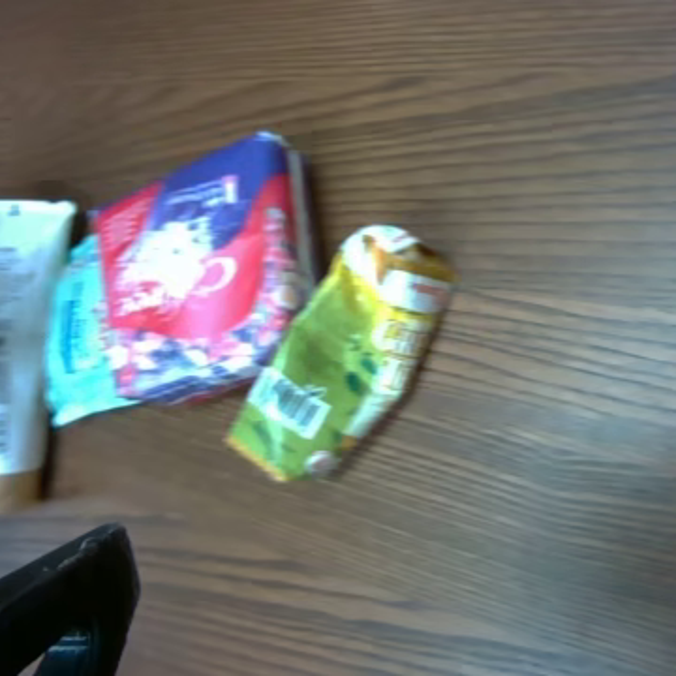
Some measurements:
To be in line with the teal packet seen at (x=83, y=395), the fingertips should slide 21.3 cm to the left.
The distance from the camera to the teal packet is 37.4 cm.
The tube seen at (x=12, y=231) lies at roughly 41.4 cm from the camera.
